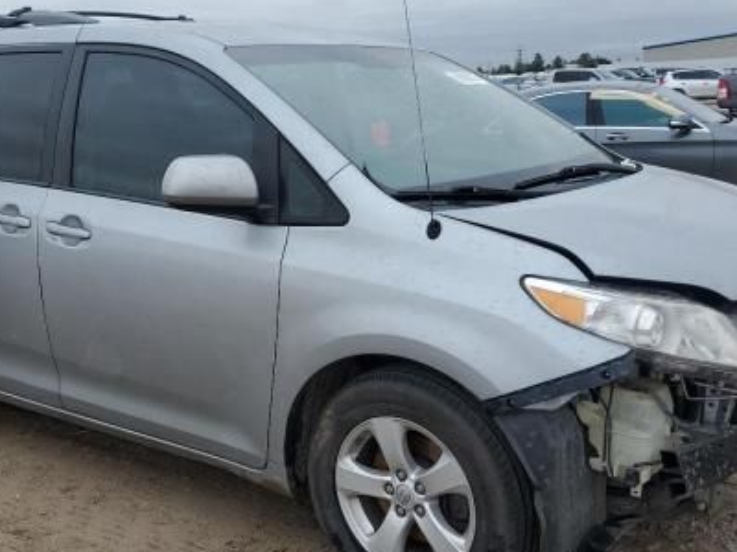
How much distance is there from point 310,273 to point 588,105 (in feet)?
28.8

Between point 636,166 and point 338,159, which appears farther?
point 636,166

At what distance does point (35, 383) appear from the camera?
4224 millimetres

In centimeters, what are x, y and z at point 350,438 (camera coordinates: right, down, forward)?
(-6, 51, 330)

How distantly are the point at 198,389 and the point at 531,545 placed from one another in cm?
130

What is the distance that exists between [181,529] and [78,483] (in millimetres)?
660

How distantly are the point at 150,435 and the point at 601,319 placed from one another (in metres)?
1.79

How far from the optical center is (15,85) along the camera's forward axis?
169 inches

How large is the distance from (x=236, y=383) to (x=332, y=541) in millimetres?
618

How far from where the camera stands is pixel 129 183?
12.7ft

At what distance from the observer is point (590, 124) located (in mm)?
11478

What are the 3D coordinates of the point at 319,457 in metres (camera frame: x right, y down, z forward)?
(-0.16, 0.59, 3.39)

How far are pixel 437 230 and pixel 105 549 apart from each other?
1.70 meters

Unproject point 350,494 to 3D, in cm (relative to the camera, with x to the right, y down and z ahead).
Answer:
(-6, 70, 336)

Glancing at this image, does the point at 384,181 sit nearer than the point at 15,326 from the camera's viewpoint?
Yes

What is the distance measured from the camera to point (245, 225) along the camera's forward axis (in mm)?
3506

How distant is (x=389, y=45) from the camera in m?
4.49

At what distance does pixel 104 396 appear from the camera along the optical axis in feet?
13.1

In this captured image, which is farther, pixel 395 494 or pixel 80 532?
pixel 80 532

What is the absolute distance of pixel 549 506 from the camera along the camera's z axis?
9.58ft

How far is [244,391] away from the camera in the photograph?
3543mm
